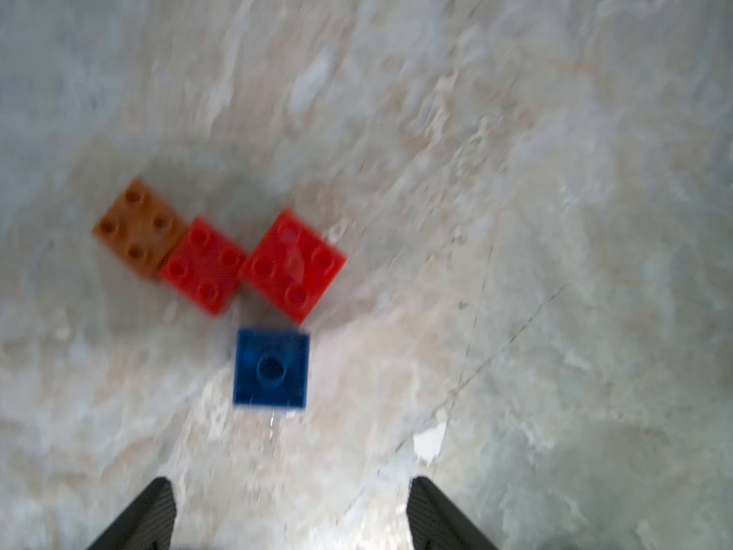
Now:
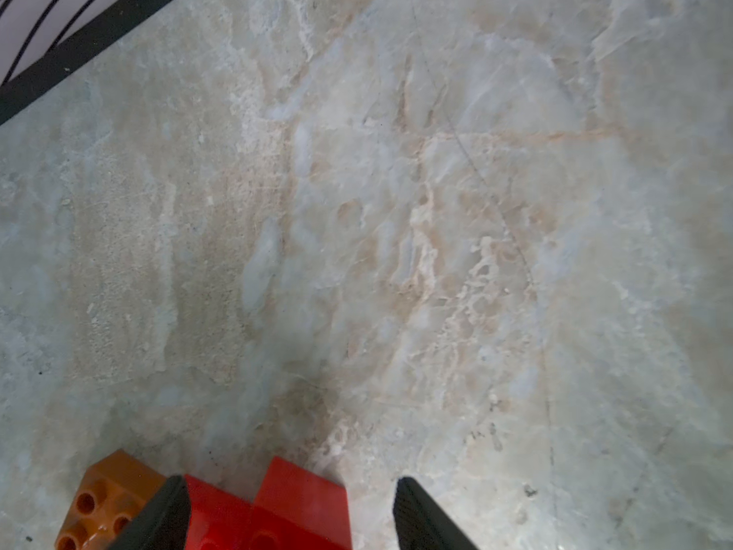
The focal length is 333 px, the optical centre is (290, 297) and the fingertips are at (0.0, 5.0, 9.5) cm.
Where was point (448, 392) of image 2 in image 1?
[427, 220]
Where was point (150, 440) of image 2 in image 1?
[182, 192]
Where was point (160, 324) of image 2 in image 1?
[214, 100]
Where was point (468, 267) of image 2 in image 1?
[467, 134]
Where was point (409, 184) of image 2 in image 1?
[443, 58]
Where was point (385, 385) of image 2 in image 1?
[383, 202]
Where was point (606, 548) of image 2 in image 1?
[500, 354]
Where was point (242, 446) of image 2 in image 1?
[259, 218]
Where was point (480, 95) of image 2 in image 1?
[512, 10]
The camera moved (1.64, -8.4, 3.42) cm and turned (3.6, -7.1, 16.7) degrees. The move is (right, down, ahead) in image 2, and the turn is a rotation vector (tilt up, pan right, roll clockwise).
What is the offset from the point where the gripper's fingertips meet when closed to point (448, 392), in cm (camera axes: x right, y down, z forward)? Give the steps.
Same point in image 1: (427, 220)
Lens distortion: small
With the camera's turn undone = (427, 220) rotated by (-3.6, 7.1, -16.7) degrees = (448, 194)
Parallax in y = 194 - 392 = -198 px
Pixels from centre = 194 - 297 = -103 px
Depth = (focal length · move down - pixels from centre · move ahead) / parallax = (333 · (-8.4) - (-103) · 3.42) / (-198) = (-2797.2 - (-352.26)) / (-198) = -2444.94 / (-198) = 12.3 cm
Right of the camera ≈ 5.9 cm
Down from the camera ≈ 3.3 cm
Offset = (right, down, depth) - fingertips = (5.9, 3.3, 12.3) - (0.0, 5.0, 9.5) = (5.9, -1.7, 2.8) cm
Between the fingers? no
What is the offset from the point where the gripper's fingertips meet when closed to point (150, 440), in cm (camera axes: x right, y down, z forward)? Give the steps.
Same point in image 1: (182, 192)
Lens distortion: small, but non-square pixels can throw off triangulation
Estimated depth ≈ 14.5 cm
Right of the camera ≈ -6.1 cm
Down from the camera ≈ 5.8 cm
Offset = (right, down, depth) - fingertips = (-6.1, 5.8, 14.5) - (0.0, 5.0, 9.5) = (-6.1, 0.8, 5.0) cm
Between the fingers? no
